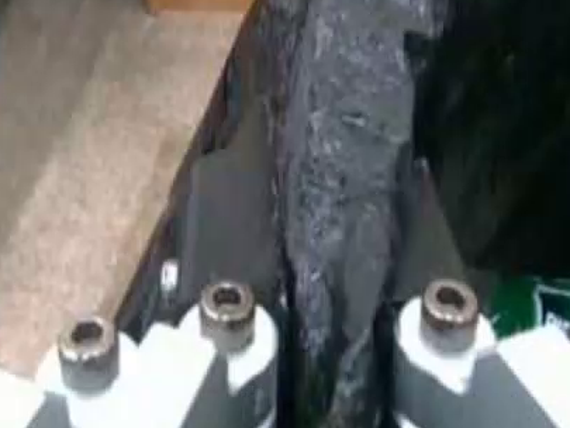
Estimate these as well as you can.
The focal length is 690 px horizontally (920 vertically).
Prompt: I'd like the distance from the camera to point <57, 114>. Answer in m.
Response: 0.754m

Prompt: Find the real distance, not the image one, between point <317, 21> and point <162, 51>. Answer in m.
Response: 0.728m

Prompt: Estimate depth: point <106, 27>. Answer in m.
Response: 0.861m

Prompt: am i right that point <24, 68> is further from camera than point <317, 21>
Response: yes

Prompt: point <162, 51> further from lens than point <254, 251>
Response: yes

Prompt: Could you tell me how far apart point <254, 251> and point <57, 114> really are, in m?
Response: 0.704m

Prompt: How far from the camera would you say point <313, 175> is, in m?
Response: 0.106m

